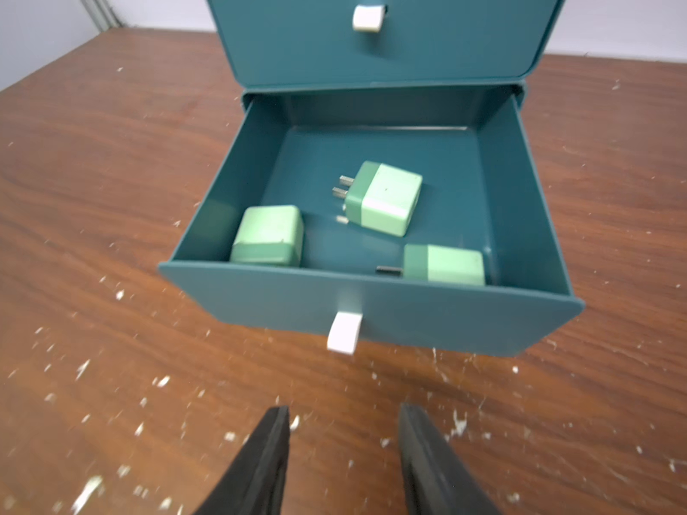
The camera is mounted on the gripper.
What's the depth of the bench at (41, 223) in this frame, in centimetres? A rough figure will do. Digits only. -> 26
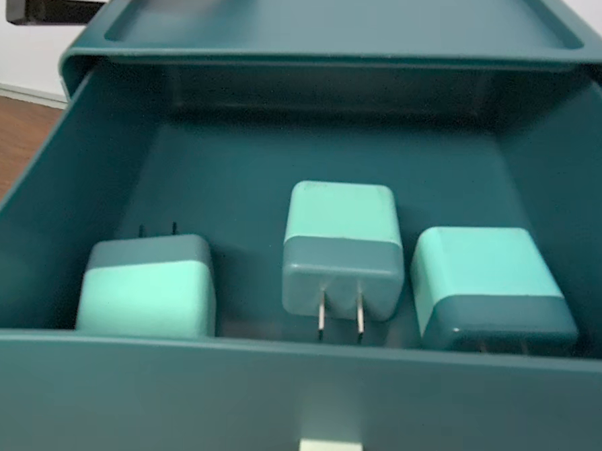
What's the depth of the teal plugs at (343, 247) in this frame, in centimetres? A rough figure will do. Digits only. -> 16
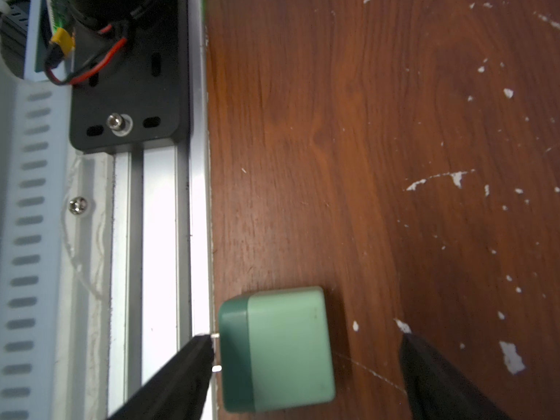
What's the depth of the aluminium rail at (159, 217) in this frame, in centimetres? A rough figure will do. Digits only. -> 15
